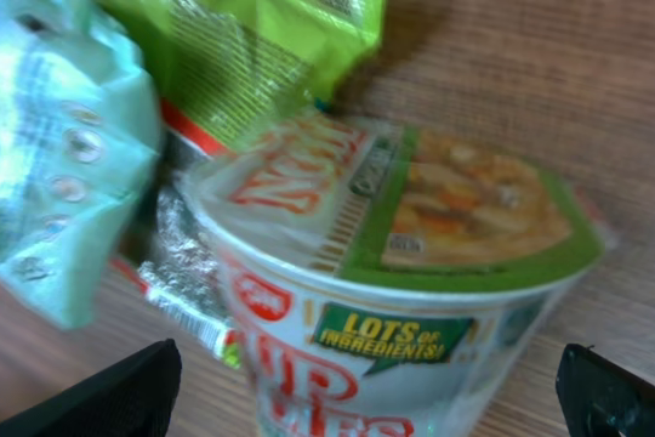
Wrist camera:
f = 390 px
Robot, how far are your fingertips from the pale green packet at column 72, row 117?
1. 12.3 centimetres
2. 6.4 centimetres
1.

